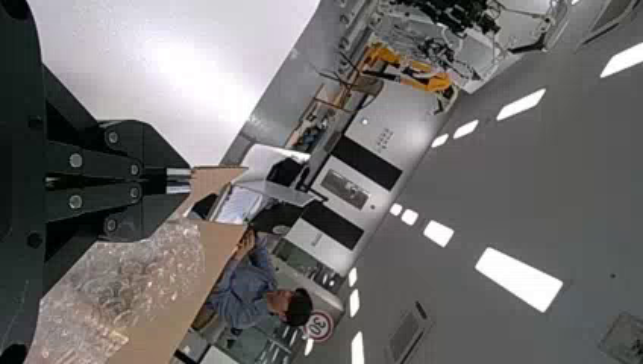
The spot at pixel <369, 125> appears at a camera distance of 10.6 meters.
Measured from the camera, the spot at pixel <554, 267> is 2.5 meters away.
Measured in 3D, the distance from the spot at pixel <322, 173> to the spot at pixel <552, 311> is 8.8 meters.
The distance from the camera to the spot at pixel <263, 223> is 1.6 meters.
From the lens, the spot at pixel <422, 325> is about 3.9 meters away.
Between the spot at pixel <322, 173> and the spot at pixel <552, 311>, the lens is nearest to the spot at pixel <552, 311>.
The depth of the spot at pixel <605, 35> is 3.9 meters.
